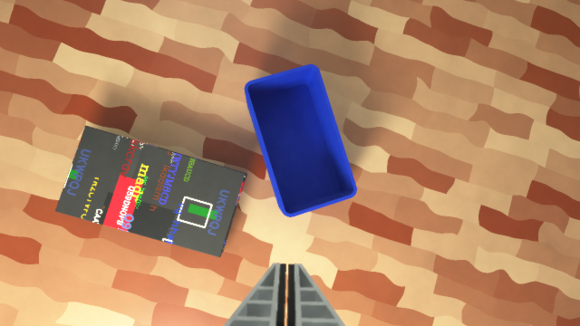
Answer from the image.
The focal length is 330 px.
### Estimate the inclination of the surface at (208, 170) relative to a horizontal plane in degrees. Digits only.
0

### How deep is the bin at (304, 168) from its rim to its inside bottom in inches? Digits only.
2.3

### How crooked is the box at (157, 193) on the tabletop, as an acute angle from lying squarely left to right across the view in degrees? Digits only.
17

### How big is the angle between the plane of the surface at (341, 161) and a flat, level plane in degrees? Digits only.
89

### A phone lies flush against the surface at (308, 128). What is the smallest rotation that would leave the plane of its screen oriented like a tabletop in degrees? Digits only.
0

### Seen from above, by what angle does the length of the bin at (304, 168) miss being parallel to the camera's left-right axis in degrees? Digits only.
73

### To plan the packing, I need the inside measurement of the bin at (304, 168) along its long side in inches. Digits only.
5.5

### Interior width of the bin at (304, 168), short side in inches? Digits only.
2.9

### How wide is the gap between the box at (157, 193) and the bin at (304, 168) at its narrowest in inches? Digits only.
0.9

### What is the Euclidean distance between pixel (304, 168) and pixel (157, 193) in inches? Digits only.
6.6

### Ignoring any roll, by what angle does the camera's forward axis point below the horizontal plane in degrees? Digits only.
84

